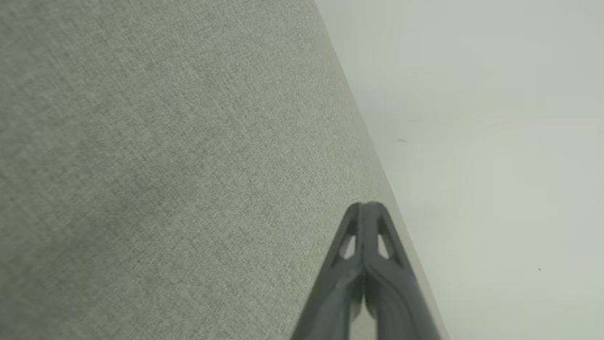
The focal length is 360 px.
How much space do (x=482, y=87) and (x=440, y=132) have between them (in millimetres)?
102

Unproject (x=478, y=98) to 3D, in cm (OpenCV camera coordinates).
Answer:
(28.3, -11.6, 53.8)

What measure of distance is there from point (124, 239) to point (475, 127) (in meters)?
0.567

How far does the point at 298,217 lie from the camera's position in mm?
213

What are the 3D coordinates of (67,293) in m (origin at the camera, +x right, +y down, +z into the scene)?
(-0.072, 0.038, 0.117)

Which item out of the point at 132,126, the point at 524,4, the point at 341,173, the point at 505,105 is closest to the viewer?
the point at 132,126

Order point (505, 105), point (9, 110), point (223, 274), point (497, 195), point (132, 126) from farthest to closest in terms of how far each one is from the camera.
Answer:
point (497, 195) > point (505, 105) > point (223, 274) > point (132, 126) > point (9, 110)

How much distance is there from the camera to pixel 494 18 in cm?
47.1

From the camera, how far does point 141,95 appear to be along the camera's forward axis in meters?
0.146

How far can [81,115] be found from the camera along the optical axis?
0.420ft

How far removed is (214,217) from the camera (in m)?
0.164

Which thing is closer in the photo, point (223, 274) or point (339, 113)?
point (223, 274)

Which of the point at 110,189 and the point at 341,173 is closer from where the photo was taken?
the point at 110,189

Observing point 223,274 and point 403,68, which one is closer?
point 223,274

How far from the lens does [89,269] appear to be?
12.3cm

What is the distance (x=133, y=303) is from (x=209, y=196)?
5.1cm

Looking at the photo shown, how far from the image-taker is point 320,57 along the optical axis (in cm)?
29.7

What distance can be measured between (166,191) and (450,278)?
77.8cm

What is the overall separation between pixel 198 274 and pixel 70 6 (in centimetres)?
10.7

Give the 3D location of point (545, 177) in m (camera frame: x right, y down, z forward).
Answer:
(0.430, 0.013, 0.568)

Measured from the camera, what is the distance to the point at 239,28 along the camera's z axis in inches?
8.10

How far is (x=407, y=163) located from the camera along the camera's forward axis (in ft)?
2.116

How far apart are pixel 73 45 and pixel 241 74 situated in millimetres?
82
